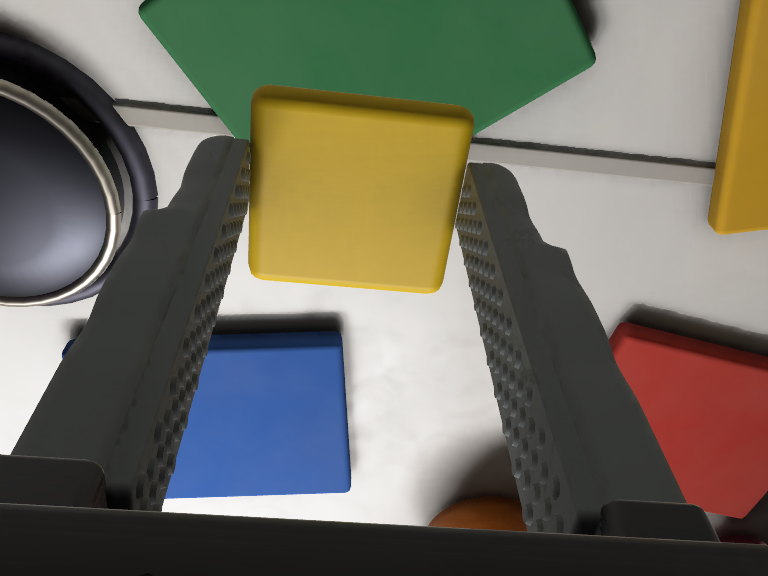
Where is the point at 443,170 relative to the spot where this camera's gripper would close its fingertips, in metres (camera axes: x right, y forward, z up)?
(0.020, -0.005, 0.002)

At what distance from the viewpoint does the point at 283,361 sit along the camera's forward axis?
0.380 metres

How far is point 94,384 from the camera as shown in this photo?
0.288 ft

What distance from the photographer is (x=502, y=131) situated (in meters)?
0.326

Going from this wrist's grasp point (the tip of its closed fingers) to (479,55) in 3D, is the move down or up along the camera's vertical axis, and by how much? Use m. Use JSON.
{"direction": "up", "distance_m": 0.071}

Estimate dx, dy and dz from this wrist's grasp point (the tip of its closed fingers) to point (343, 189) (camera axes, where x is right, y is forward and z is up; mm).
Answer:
(-3, -3, -2)

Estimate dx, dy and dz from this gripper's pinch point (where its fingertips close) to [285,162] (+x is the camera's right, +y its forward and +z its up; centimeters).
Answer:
(-1.6, -0.7, 0.4)

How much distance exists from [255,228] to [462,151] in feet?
0.171

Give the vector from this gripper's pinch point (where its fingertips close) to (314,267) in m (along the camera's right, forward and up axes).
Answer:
(-0.011, 0.008, -0.020)

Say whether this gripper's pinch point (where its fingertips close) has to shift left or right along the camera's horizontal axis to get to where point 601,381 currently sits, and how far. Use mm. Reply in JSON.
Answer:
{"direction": "right", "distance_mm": 38}

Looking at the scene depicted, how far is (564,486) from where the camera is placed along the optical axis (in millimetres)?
86

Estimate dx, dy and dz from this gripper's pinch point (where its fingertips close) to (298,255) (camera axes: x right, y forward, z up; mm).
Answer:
(-14, 6, -17)

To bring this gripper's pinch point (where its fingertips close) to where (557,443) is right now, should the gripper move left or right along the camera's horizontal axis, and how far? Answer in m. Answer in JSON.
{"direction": "right", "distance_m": 0.029}

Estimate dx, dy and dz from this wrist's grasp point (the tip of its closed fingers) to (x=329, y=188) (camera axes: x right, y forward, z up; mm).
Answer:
(-6, -3, -2)

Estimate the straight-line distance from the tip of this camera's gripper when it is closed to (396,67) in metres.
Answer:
0.144

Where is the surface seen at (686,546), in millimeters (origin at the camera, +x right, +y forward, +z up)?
(28, 66, -24)

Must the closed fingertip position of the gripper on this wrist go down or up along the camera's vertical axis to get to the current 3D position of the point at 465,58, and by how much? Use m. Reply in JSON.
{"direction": "up", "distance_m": 0.070}

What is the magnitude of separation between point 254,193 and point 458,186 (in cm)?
4.8

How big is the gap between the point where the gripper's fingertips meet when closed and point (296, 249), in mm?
22

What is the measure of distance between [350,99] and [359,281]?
0.046 metres
